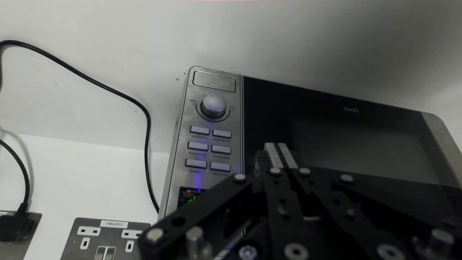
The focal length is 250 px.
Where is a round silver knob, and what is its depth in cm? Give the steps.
Position in the image: (214, 105)
Edge pixels: (201, 103), (226, 108)
Size in pixels = sqrt((226 - 201)^2 + (108 - 103)^2) = 25 px
Real size ≈ 3.1 cm
Depth = focal length * real size / size in pixels = 250 * 3.1 / 25 = 31.0 cm
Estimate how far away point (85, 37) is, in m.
0.337
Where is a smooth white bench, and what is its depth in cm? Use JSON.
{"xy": [72, 105], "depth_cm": 45.6}
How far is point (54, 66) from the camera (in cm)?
38.1
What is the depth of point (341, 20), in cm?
30.7
